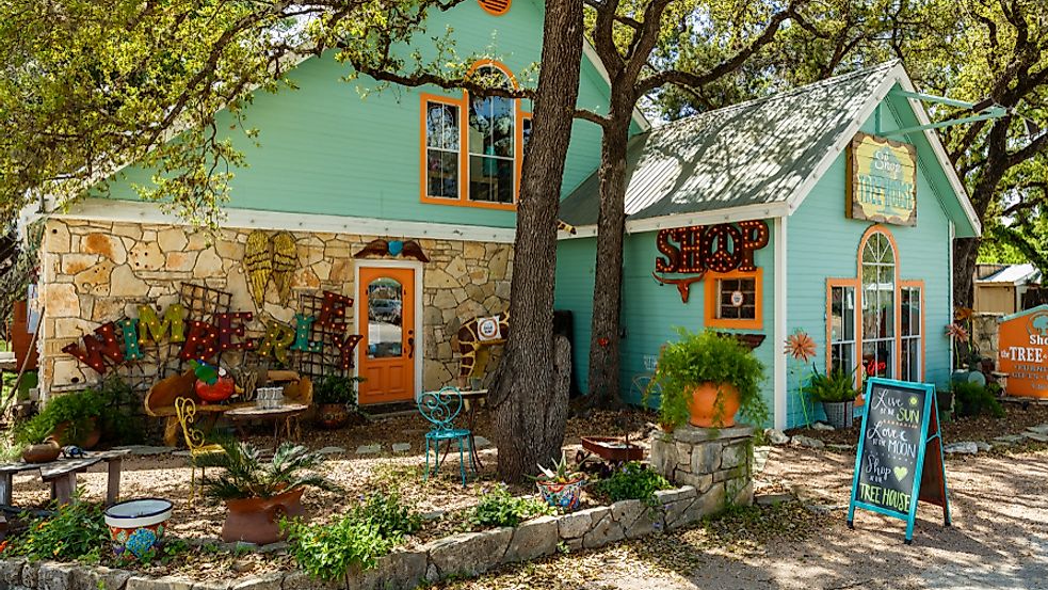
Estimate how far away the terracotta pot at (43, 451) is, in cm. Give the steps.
Endpoints: (21, 455), (61, 449)
Real size ≈ 33.2 cm
Size in pixels = √((61 - 21)² + (455 - 449)²) = 40 px
Focal length ≈ 740 px
Depth = focal length · real size / size in pixels = 740 · 33.2 / 40 = 614.2 cm
